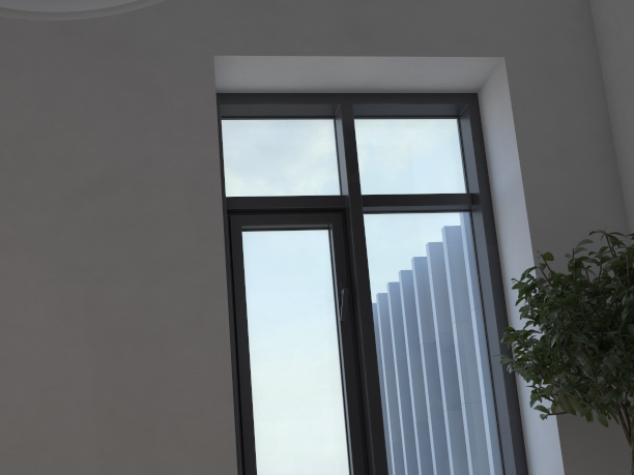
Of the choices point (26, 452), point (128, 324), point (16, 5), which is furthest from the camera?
point (128, 324)

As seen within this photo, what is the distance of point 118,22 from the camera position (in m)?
3.93

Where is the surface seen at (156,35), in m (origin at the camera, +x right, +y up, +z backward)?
(-0.68, 0.86, -3.94)

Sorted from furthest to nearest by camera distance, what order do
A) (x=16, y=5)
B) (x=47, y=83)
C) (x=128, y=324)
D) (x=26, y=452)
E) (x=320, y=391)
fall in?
(x=320, y=391) > (x=47, y=83) > (x=128, y=324) > (x=26, y=452) > (x=16, y=5)

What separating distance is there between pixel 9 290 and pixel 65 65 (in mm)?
990

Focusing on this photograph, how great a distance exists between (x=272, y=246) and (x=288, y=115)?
67 cm

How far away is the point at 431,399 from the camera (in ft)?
13.6

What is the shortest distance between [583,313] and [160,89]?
1.92 metres

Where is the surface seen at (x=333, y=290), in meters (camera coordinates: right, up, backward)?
(0.07, -0.24, -4.22)

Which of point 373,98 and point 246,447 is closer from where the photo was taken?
point 246,447

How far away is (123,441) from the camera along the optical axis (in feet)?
11.1

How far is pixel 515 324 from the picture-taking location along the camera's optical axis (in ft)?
13.5

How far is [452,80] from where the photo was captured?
173 inches

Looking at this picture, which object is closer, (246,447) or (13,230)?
(13,230)

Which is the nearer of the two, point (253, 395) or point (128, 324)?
point (128, 324)

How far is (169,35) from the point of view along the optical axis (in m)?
3.95

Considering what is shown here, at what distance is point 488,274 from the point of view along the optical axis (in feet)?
14.0

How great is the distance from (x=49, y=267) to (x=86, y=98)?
0.74 meters

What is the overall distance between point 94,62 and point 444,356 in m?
2.01

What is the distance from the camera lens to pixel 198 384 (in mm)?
3501

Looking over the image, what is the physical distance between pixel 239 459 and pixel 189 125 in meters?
1.41

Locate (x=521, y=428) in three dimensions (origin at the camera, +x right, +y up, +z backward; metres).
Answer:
(0.89, -0.84, -4.04)

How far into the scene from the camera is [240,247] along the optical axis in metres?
4.15
